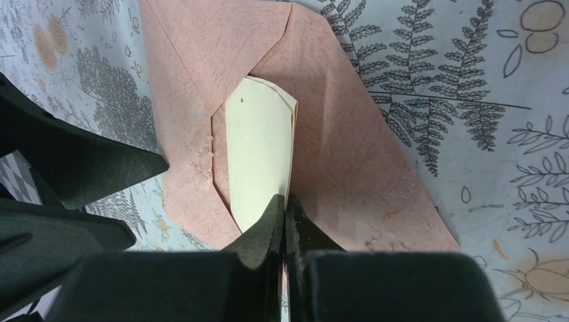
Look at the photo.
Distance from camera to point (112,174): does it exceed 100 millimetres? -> yes
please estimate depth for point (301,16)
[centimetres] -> 11.4
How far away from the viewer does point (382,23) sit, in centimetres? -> 9.9
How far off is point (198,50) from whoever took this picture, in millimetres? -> 153
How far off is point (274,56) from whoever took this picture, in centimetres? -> 12.6
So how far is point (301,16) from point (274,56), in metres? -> 0.020
